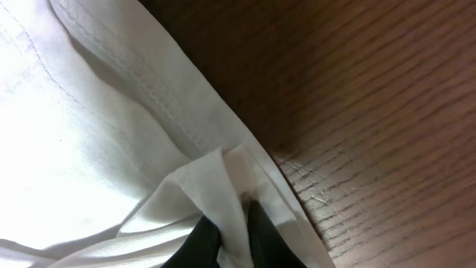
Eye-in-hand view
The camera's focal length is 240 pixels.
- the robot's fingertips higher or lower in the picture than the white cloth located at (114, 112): Lower
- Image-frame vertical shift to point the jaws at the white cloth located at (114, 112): Up
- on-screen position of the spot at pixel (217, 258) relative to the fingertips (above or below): Below
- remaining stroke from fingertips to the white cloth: 0.9 centimeters
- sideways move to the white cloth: Left 4.3 centimeters
